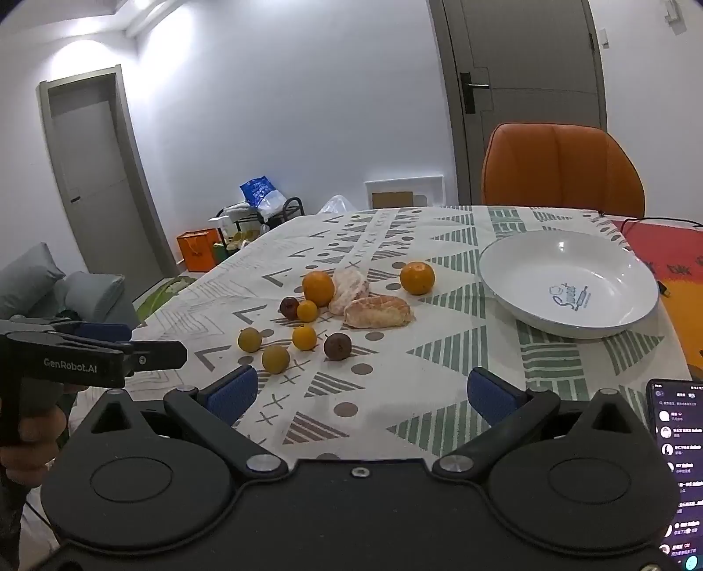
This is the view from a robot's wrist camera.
Estimate the width of the dark brown wrinkled fruit seen at (338,345): is it above 0.6in? (Y/N)
=> Y
To land on the white plate seen at (570,284), should the patterned cloth seen at (396,399) move up or down on screen?
=> up
Does the white plate seen at (570,284) appear to the left or to the right of the dark brown wrinkled fruit seen at (338,345) in the frame?
=> right
Measured from the camera's view, what's the offset of the dark brown wrinkled fruit seen at (338,345) from the patterned cloth seen at (396,399) in left/right, up/down and forward/back? (in inches) Round it.
=> 2 to the left, 1 up, 2 forward
